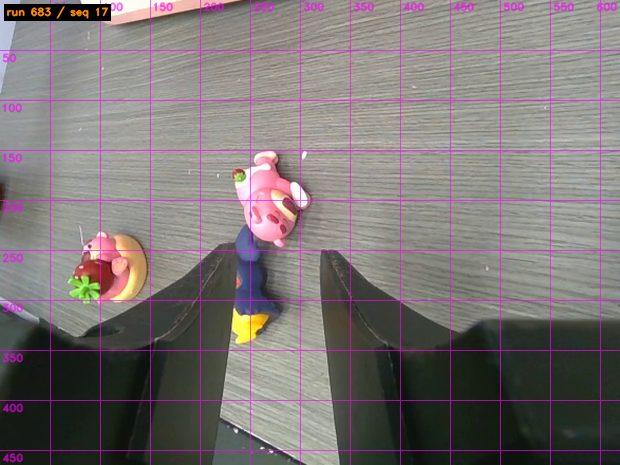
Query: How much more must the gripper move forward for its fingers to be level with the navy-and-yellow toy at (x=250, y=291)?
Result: 4.7 centimeters
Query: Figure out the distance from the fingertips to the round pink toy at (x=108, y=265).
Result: 23.6 centimeters
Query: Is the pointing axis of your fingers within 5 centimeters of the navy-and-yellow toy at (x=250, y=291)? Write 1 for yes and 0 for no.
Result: 0
